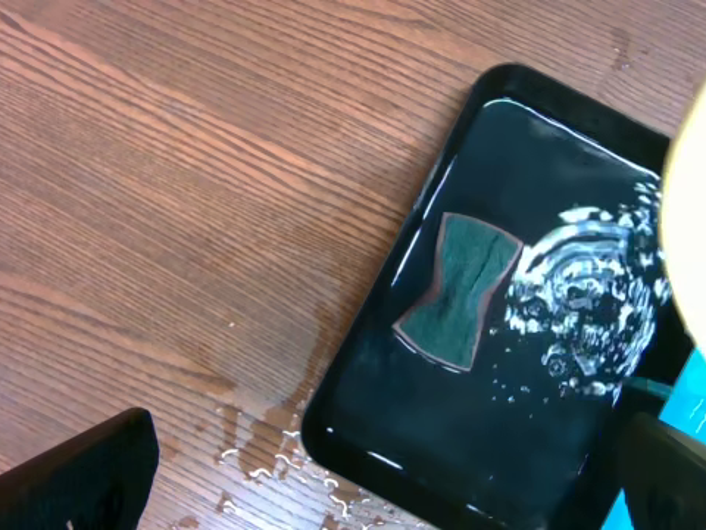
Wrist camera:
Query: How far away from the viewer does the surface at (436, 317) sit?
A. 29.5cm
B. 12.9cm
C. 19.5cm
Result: A.
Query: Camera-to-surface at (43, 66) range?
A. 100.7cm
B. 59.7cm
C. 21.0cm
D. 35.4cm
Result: D.
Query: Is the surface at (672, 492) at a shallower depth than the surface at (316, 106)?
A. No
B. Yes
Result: B.
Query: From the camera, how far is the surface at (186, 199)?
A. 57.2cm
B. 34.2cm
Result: B.
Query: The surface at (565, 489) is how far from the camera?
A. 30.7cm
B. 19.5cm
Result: A.
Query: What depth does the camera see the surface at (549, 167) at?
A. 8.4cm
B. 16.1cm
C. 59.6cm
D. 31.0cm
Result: D.
